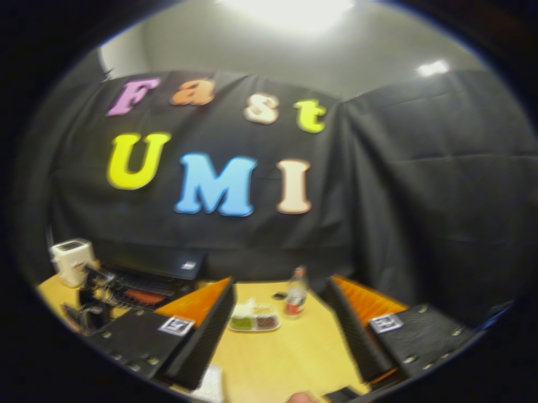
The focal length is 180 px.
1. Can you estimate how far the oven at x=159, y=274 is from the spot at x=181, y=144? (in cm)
64.0 cm
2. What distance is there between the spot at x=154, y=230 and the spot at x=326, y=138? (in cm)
102.9 cm
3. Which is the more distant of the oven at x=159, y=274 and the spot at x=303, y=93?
the spot at x=303, y=93
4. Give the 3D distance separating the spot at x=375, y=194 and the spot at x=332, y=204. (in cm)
24.0 cm
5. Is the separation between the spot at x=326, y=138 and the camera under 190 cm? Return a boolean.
true
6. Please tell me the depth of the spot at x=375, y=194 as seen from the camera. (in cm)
82.4 cm
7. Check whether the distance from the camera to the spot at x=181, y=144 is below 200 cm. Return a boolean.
true
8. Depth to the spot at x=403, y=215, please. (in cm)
70.3 cm
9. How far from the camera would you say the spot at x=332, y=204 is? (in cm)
90.6 cm
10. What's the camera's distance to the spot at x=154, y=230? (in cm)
69.5 cm
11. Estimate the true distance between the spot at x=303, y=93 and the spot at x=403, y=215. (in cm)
98.3 cm
